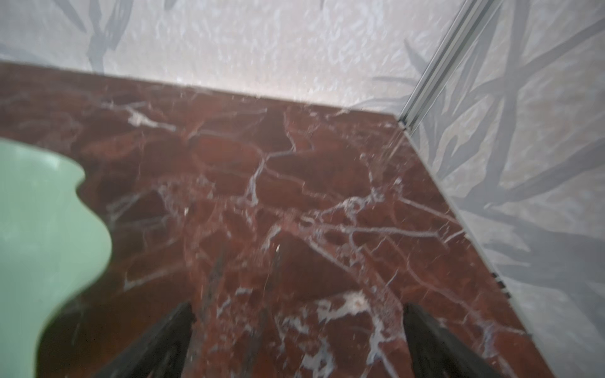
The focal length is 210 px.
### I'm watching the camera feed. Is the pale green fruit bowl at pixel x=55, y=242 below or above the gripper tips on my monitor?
above

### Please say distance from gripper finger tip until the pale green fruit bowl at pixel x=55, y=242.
0.19 meters

